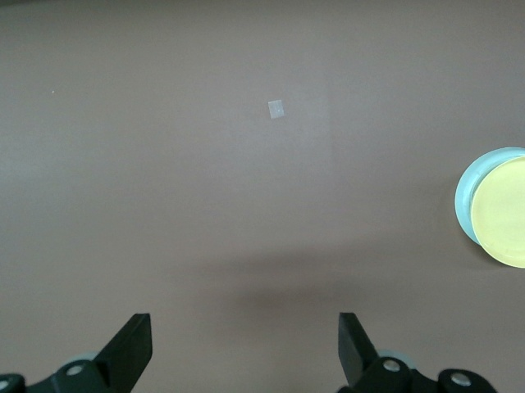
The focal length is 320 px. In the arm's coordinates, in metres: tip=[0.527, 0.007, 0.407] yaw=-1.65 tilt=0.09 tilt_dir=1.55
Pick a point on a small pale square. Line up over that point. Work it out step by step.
Small pale square: at (276, 108)
Spot straight below the gripper: (279, 213)
Gap right in the picture ≈ -0.003 m
Gap up in the picture ≈ 0.184 m
Picture right, in the arm's axes = (cos(yaw), sin(yaw)) = (cos(-1.65), sin(-1.65)) = (-0.079, -0.997)
Picture up, in the arm's axes = (-sin(yaw), cos(yaw)) = (0.997, -0.079)
Move = gap right × picture right + gap up × picture up = -0.003 × (-0.079, -0.997) + 0.184 × (0.997, -0.079) = (0.184, -0.012) m
New position = tip + move = (0.527, 0.007) + (0.184, -0.012) = (0.711, -0.005) m
Distance to move = √(0.184² + (-0.012)²) = 0.184 m
Lined up to begin with (within 0.02 m)? 0.184 ≥ 0.02, so no
